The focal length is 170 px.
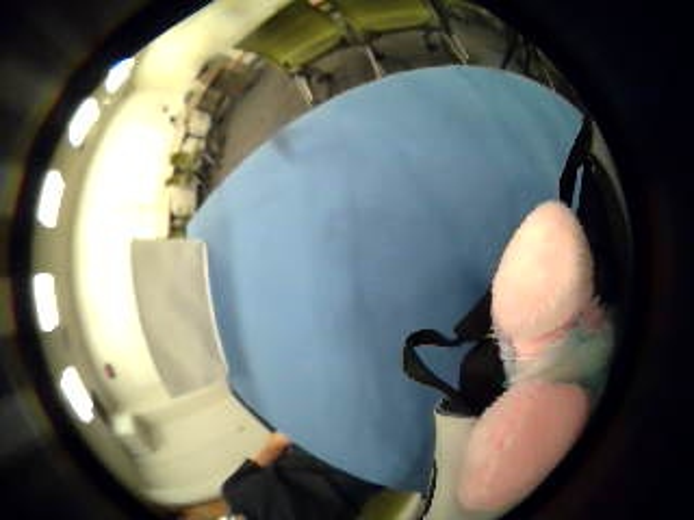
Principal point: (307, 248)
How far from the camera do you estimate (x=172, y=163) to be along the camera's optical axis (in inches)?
70.59

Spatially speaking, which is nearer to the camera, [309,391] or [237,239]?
[309,391]

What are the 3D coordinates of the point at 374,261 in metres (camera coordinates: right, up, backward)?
(0.043, -0.008, -0.107)

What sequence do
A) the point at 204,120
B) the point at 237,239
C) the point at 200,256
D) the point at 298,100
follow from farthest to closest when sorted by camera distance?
the point at 204,120, the point at 298,100, the point at 200,256, the point at 237,239

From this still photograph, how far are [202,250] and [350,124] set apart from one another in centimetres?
33.7

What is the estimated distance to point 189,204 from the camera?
236.7 centimetres

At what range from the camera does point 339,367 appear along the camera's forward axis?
4.98 inches

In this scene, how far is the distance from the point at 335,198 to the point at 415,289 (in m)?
0.085

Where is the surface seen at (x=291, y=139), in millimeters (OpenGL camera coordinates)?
(-17, 109, -149)

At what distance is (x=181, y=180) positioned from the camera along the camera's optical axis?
6.942ft

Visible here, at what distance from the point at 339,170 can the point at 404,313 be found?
11.1cm

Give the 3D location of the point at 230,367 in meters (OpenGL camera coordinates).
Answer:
(-0.165, -0.253, -0.289)

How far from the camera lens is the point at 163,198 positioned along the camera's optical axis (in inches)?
80.09

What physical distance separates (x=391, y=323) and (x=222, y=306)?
0.281 m

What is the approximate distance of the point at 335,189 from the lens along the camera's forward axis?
4.88 inches

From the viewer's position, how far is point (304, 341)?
0.493ft

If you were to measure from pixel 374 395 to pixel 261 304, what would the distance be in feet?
0.500

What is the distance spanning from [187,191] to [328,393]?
3.190 meters

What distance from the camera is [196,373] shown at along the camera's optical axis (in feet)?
0.835

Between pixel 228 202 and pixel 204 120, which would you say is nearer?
pixel 228 202

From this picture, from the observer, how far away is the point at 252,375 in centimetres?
22.8

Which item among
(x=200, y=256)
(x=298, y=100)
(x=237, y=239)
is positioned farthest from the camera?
(x=298, y=100)

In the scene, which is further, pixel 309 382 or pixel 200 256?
pixel 200 256
